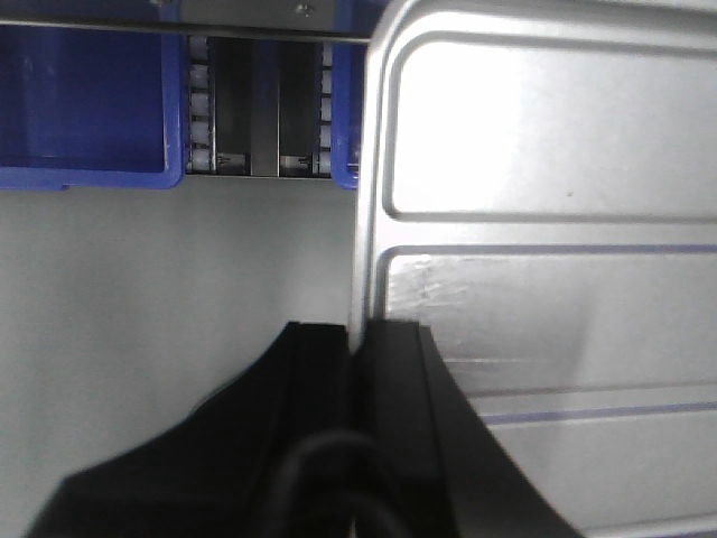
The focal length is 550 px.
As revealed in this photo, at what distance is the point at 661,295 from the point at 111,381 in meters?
0.930

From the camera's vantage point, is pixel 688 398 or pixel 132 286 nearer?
pixel 688 398

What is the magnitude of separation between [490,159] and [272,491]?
0.088m

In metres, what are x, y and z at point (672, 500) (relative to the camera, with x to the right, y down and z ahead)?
(0.096, 0.075, 0.163)

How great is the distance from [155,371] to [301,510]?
923mm

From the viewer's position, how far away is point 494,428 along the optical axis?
14.6cm

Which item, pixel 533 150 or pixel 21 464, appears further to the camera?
pixel 21 464

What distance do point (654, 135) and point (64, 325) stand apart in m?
0.954

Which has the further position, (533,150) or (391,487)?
(533,150)

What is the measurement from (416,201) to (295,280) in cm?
81.6

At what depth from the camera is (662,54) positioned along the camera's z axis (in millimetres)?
127

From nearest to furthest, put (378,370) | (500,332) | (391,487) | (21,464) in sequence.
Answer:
(391,487) → (378,370) → (500,332) → (21,464)

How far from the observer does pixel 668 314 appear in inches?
5.70

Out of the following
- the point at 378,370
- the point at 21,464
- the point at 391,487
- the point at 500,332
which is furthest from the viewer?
the point at 21,464

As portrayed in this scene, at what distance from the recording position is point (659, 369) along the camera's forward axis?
0.489 ft

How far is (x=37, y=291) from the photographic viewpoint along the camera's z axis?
2.954ft

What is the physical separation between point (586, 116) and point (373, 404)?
3.34 inches

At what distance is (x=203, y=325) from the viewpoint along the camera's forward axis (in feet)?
3.045

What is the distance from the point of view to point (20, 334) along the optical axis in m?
0.902

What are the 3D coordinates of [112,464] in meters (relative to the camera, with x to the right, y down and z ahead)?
(-0.027, 0.026, 0.066)

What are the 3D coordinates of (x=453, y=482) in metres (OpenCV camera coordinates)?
(0.013, 0.029, 0.068)

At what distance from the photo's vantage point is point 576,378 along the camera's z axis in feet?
0.478

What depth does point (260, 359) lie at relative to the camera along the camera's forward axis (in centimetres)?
10.1
